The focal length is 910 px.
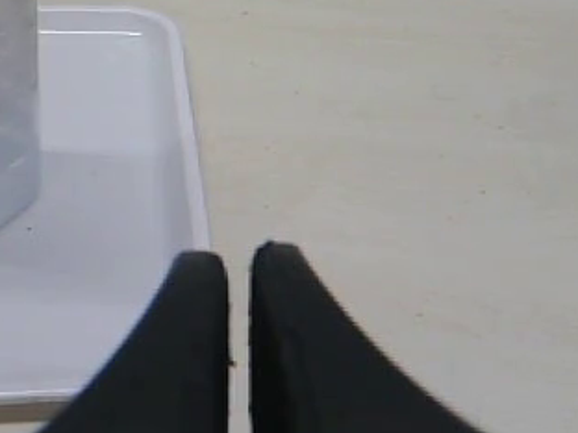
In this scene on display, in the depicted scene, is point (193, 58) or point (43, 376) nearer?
point (43, 376)

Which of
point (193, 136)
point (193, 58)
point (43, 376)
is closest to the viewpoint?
point (43, 376)

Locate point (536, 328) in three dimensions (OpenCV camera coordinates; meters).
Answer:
(0.098, 0.044, 0.389)

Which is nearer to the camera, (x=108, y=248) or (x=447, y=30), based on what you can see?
(x=108, y=248)

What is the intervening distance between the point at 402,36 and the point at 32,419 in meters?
0.336

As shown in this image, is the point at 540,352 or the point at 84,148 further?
the point at 84,148

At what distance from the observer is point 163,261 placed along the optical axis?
38.7 cm

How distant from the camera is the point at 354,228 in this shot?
16.52 inches

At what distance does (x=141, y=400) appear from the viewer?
0.260 feet

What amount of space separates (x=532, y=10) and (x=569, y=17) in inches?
0.90

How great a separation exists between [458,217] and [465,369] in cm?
8.9

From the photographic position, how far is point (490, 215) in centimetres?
43.8

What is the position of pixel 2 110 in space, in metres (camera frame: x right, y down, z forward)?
(-0.112, -0.041, 0.348)

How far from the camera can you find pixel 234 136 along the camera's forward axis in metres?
0.460

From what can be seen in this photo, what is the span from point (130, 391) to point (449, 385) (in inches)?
11.53

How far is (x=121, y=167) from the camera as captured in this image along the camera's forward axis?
429 mm

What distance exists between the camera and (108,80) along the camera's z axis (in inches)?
18.93

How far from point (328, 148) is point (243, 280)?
0.105m

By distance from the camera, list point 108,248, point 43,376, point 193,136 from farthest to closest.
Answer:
point 193,136, point 108,248, point 43,376

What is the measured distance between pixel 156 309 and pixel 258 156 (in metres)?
0.355

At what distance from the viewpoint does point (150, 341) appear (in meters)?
0.091

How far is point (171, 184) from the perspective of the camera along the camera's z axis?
42.3 centimetres

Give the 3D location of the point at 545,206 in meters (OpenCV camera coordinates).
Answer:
(0.120, -0.006, 0.449)
